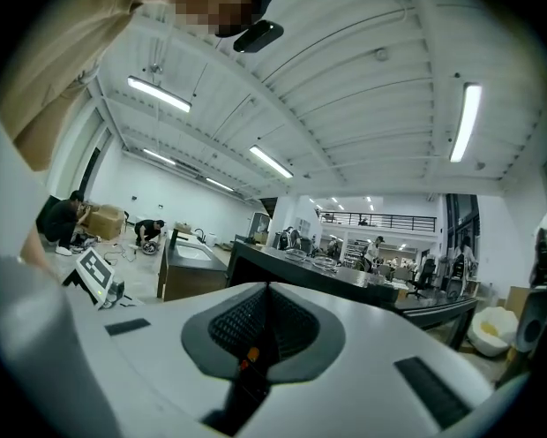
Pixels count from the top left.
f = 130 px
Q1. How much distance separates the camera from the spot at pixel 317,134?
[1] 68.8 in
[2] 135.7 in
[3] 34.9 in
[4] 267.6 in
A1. 1

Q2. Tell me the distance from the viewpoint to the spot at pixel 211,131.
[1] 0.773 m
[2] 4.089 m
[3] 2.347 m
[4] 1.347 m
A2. 3

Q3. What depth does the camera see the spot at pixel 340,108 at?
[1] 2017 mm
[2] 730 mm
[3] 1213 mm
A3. 3

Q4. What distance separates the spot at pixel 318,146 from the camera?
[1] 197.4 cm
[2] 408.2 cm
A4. 1

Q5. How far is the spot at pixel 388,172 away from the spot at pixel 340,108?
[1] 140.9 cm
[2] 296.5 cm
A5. 1

